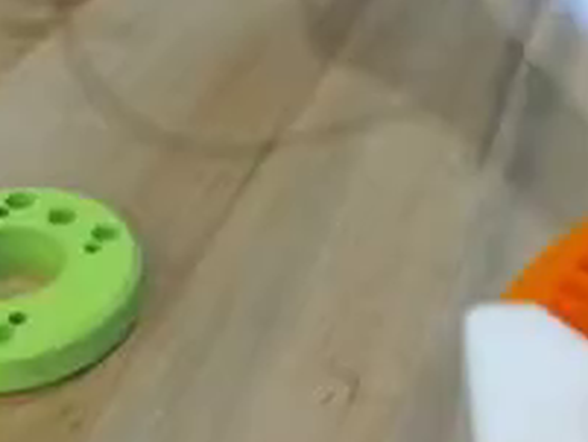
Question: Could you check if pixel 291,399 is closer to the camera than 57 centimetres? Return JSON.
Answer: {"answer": true}

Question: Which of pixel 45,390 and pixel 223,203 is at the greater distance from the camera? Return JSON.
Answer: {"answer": "pixel 223,203"}

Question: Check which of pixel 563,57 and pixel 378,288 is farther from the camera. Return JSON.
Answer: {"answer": "pixel 563,57"}

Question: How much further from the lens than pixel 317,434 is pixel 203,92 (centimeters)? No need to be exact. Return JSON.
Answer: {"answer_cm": 15}

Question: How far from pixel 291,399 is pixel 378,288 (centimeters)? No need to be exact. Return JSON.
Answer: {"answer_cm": 6}

